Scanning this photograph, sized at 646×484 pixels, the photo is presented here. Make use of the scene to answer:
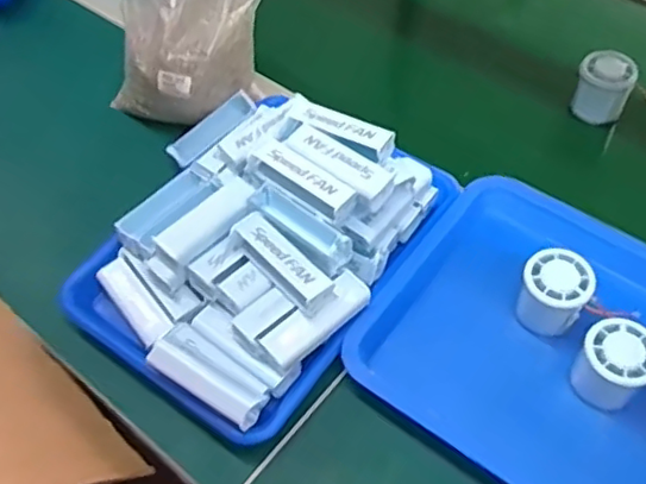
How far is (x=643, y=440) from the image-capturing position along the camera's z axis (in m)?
0.590

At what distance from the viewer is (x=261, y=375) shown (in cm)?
59.2

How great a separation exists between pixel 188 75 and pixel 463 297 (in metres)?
0.358

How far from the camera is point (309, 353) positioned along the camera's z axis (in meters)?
0.613

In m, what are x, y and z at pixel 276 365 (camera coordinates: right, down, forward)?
(-0.038, 0.102, 0.587)

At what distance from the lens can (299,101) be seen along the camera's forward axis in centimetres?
68.9

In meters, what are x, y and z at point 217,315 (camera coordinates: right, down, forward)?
(-0.094, 0.065, 0.629)

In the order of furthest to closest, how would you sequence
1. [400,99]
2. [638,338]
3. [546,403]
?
[400,99]
[546,403]
[638,338]

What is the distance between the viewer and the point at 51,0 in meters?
0.986

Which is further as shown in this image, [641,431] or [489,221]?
[489,221]

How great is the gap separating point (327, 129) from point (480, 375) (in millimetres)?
260

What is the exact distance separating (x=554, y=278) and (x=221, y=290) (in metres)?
0.283

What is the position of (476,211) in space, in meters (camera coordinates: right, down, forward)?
(0.148, -0.030, 0.693)

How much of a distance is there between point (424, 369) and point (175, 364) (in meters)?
0.218

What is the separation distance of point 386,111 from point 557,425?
92.4 centimetres

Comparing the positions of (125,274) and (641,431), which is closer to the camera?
(641,431)

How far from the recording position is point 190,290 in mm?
649

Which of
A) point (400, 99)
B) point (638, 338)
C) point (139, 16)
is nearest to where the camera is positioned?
point (638, 338)

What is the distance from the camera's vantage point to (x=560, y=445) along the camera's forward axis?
1.986 feet

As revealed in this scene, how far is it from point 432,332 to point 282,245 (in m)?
0.160

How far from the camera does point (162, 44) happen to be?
2.423 feet

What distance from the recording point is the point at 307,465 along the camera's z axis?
1.922 ft

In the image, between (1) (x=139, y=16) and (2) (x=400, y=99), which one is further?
(2) (x=400, y=99)
